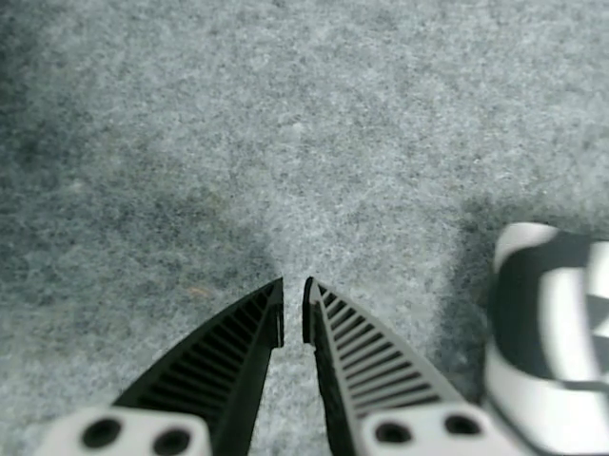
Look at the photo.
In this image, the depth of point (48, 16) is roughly 132 mm.
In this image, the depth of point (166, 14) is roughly 136 mm.
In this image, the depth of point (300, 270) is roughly 138 mm.
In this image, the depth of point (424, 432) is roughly 71 mm.
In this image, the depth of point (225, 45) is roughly 138 mm.
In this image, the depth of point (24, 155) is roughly 130 mm.
